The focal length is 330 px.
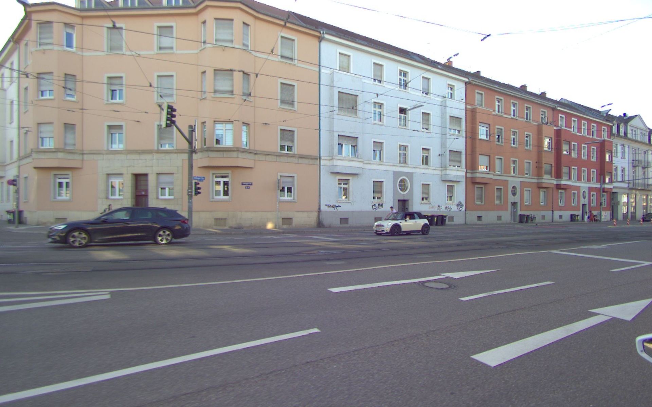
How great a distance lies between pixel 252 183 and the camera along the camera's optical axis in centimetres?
2391

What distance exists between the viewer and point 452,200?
35.0 meters

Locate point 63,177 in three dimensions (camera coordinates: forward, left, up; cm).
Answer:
(2431, 1925, 199)

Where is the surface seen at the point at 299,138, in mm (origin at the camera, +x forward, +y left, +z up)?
(25848, 2287, 5012)

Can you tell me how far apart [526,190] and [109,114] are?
4520cm

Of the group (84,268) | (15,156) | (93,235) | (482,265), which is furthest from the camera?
(15,156)

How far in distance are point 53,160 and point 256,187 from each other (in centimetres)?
1397

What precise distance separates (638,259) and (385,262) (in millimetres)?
7698

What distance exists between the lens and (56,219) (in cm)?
2426

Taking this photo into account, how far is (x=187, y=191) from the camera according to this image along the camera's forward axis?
20840 mm

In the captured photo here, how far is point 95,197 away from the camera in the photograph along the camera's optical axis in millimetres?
23950

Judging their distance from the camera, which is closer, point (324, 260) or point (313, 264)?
point (313, 264)

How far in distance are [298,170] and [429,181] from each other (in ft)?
47.7

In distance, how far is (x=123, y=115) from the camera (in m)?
23.8

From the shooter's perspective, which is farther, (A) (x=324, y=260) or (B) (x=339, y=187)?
(B) (x=339, y=187)

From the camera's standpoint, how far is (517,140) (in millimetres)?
41248

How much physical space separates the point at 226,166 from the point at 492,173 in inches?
1190

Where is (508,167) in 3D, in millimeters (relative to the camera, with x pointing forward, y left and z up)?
(40223, -21612, 4468)

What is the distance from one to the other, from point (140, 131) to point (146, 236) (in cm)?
1418

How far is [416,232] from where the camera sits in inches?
761

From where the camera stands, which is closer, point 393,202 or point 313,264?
point 313,264

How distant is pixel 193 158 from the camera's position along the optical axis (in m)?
23.5

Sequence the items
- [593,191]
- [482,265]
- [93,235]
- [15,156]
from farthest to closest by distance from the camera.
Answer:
[593,191] > [15,156] > [93,235] > [482,265]
